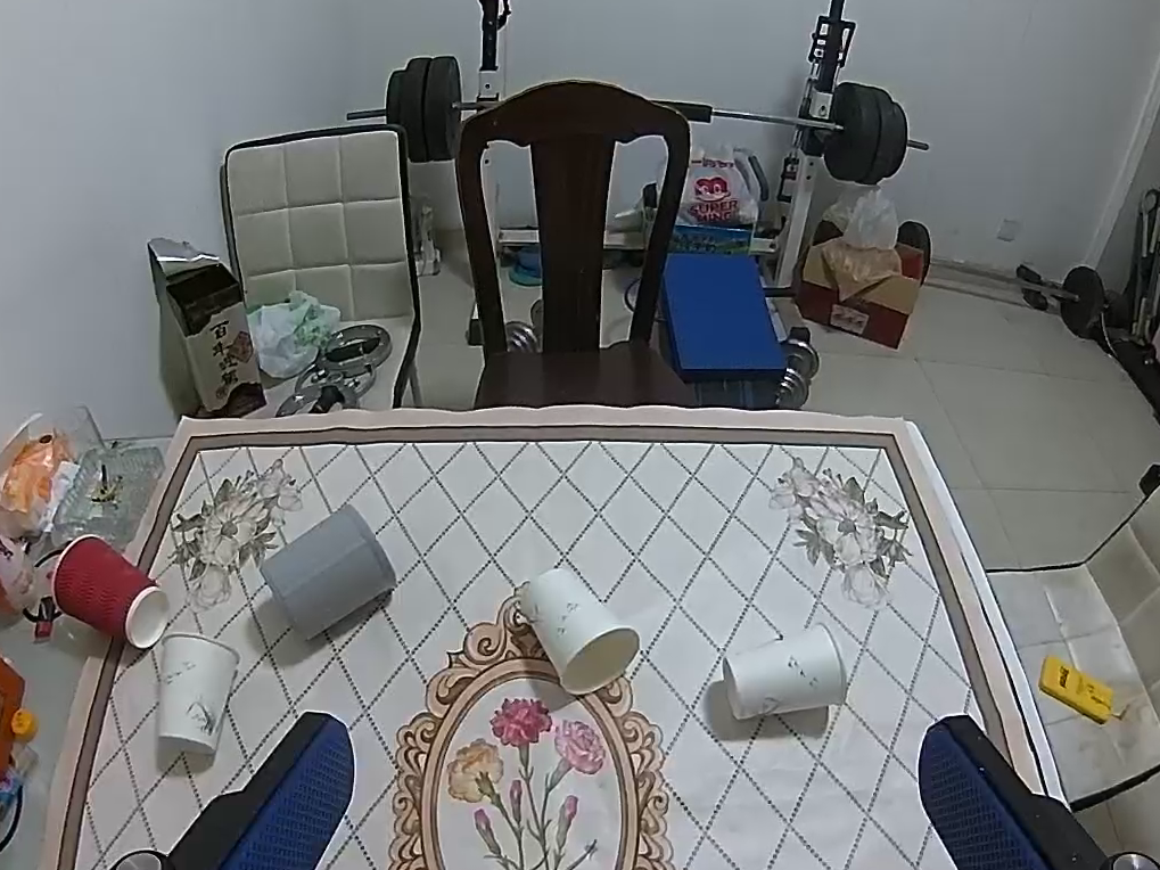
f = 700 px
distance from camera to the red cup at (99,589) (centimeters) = 50.4
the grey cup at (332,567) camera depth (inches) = 21.4
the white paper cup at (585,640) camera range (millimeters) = 526
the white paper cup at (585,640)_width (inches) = 2.3
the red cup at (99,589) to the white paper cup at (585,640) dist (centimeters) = 45.3
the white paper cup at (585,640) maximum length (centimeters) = 10.2
